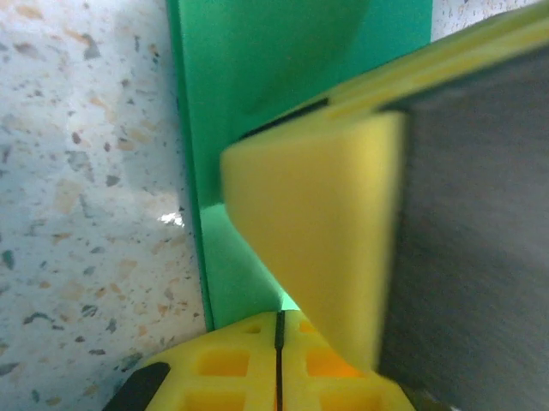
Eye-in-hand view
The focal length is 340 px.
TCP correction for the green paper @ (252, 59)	6 mm left, 68 mm up.
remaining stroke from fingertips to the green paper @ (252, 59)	8 mm.
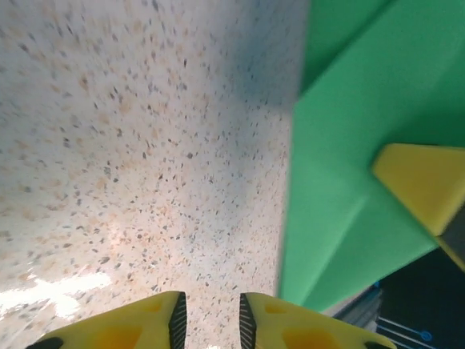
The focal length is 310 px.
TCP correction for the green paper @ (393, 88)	79 mm right, 51 mm up.
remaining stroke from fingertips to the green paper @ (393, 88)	76 mm.
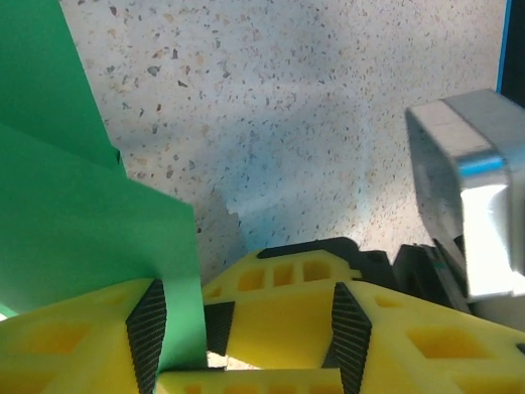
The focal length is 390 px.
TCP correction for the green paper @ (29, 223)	45 mm left, 24 mm up.
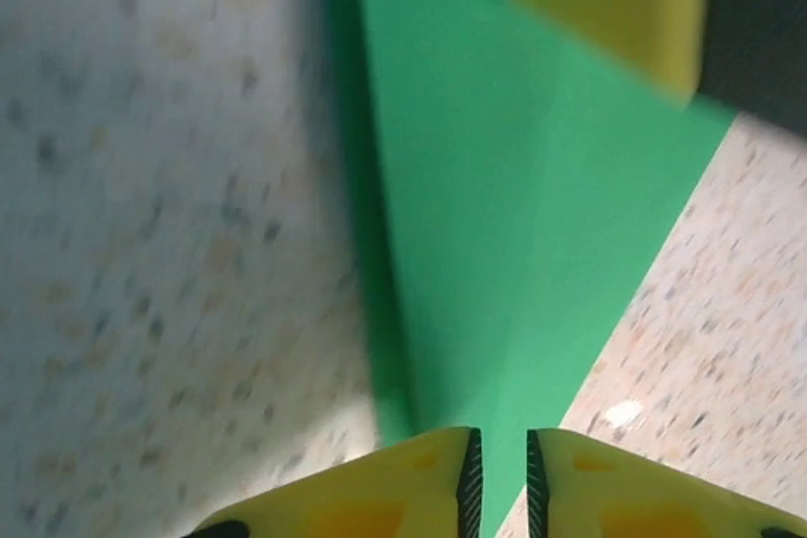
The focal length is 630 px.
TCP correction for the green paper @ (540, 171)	6 mm right, 29 mm up.
